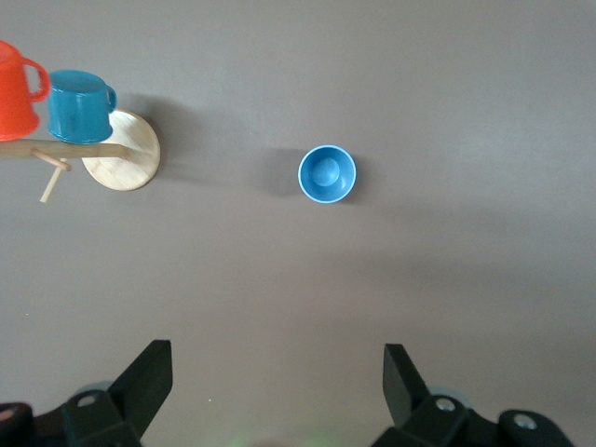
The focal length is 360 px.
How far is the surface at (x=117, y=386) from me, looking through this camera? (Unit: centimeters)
around 11.7 cm

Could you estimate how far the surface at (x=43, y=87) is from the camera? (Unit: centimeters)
around 36.7 cm

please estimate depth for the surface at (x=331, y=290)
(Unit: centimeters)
around 63.5 cm

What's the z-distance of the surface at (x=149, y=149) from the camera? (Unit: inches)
around 23.0 in

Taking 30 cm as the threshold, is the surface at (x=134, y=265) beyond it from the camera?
yes

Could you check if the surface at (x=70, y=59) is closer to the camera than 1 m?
yes

